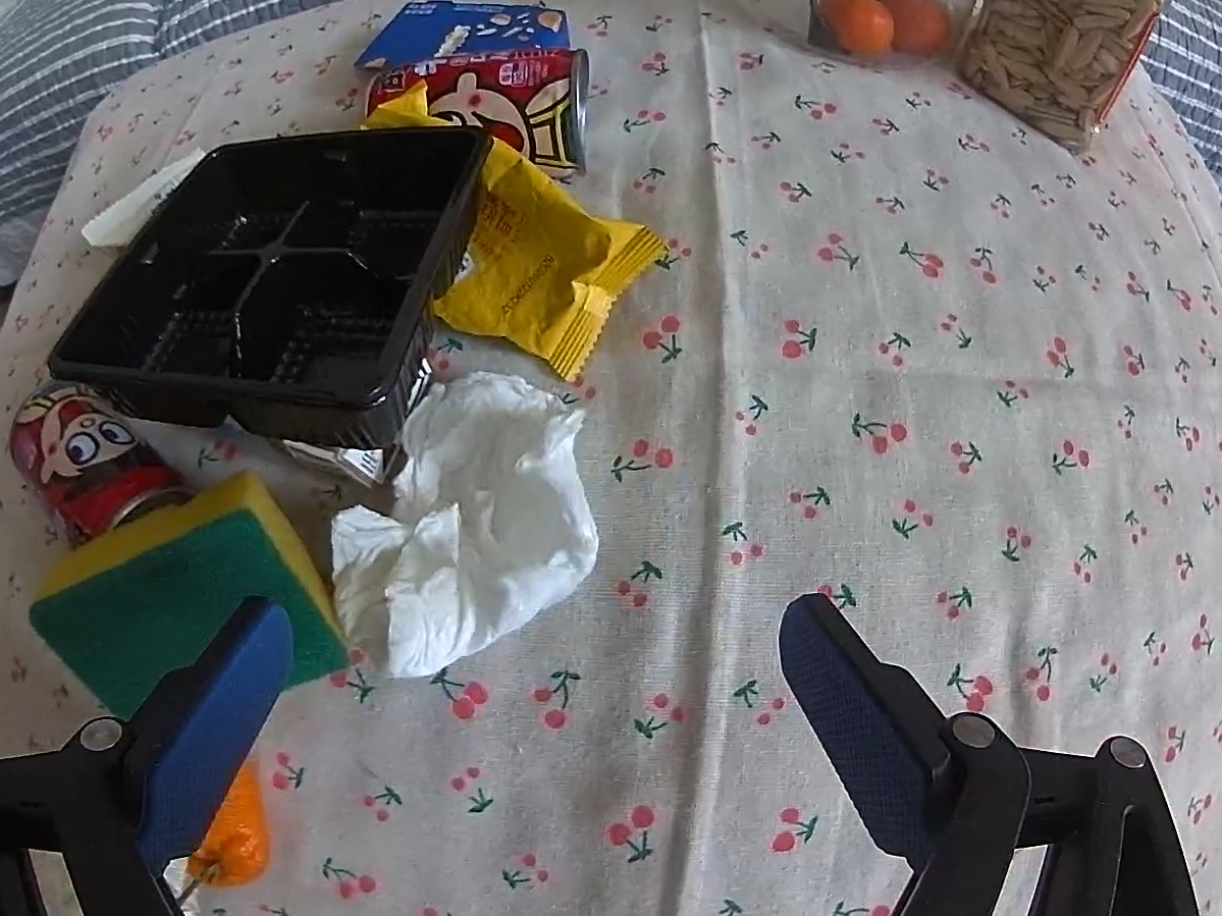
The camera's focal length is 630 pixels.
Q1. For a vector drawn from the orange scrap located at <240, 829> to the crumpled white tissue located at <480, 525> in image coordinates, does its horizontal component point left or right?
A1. right

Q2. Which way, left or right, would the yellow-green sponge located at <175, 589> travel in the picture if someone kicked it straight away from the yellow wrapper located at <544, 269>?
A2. left

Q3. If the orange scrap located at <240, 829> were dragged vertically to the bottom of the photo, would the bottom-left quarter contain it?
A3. yes

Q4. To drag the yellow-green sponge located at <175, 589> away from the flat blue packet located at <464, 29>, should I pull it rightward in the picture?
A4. no

